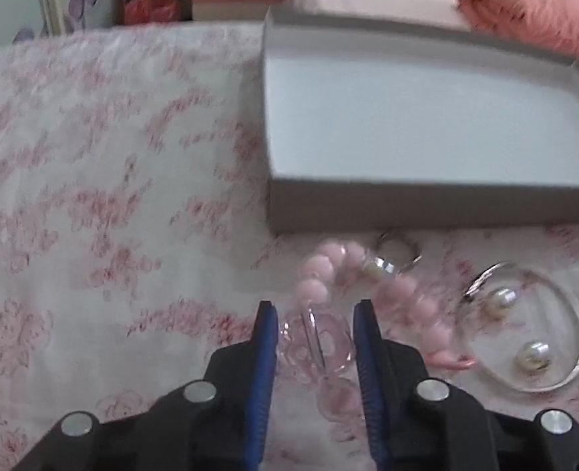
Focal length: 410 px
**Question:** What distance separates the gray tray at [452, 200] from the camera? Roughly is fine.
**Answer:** 182mm

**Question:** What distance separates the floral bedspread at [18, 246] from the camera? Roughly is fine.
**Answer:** 181mm

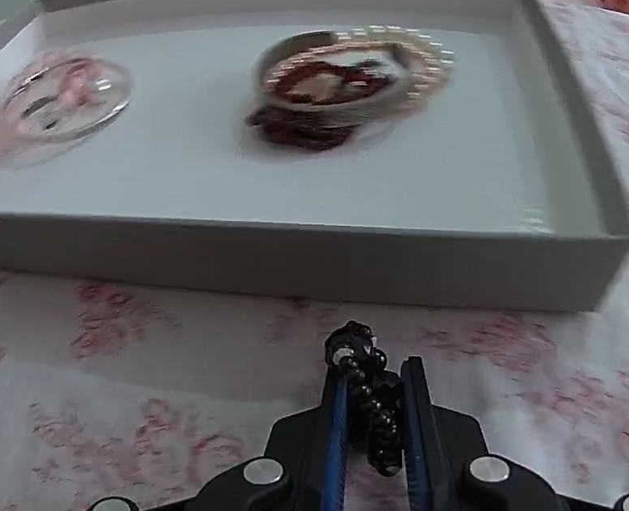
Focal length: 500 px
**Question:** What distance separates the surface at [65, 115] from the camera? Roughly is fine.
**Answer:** 225mm

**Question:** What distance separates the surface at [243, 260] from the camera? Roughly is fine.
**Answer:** 133mm

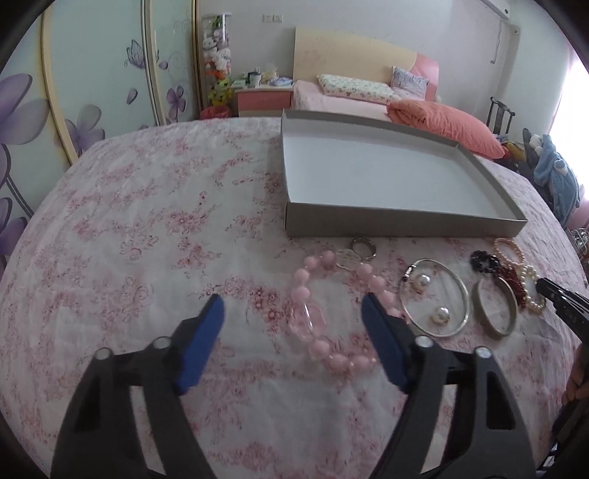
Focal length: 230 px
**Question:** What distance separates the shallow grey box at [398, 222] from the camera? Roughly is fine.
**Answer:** 169mm

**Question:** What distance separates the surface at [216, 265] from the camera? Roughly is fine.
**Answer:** 157mm

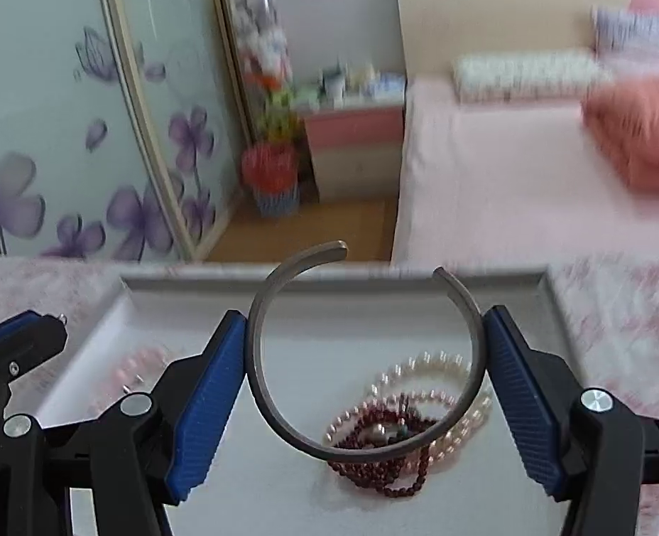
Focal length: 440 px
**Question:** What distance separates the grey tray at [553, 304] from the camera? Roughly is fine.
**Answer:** 236mm

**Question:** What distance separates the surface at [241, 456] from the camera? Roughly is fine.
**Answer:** 228mm

